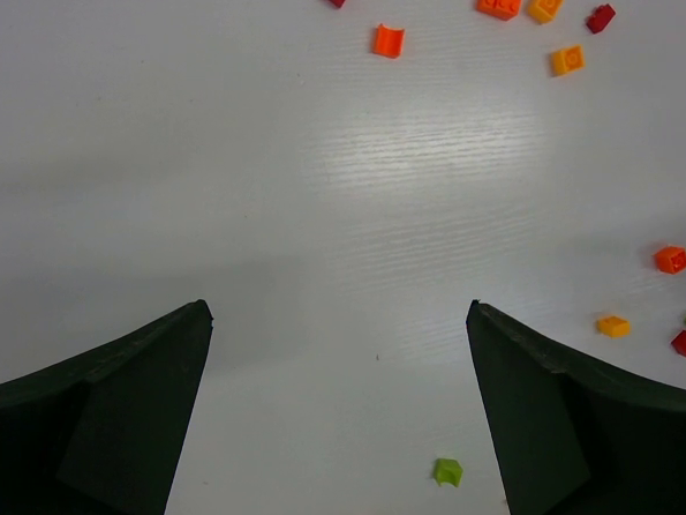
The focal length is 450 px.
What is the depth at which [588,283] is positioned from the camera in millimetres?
343

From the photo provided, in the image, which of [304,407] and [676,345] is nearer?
[304,407]

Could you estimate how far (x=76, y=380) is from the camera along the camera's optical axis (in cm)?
8.5

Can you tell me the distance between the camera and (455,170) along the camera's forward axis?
307 mm

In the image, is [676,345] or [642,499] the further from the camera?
[676,345]

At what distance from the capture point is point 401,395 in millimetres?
330

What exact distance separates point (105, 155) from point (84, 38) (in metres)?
0.064

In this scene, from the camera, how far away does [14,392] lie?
0.079 meters

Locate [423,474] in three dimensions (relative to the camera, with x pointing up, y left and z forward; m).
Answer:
(-0.167, -0.062, 0.345)

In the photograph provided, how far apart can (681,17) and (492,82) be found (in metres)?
0.157

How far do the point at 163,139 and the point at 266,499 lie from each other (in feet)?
0.835

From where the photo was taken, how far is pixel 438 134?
0.300 meters

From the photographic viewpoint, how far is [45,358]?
27.9 centimetres

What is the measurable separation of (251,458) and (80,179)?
0.212 meters

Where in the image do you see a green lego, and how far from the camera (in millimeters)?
(447, 471), 342 millimeters

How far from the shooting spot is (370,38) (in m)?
0.282

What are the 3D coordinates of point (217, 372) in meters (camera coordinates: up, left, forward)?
(-0.076, 0.083, 0.301)

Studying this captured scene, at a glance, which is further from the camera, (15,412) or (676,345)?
(676,345)
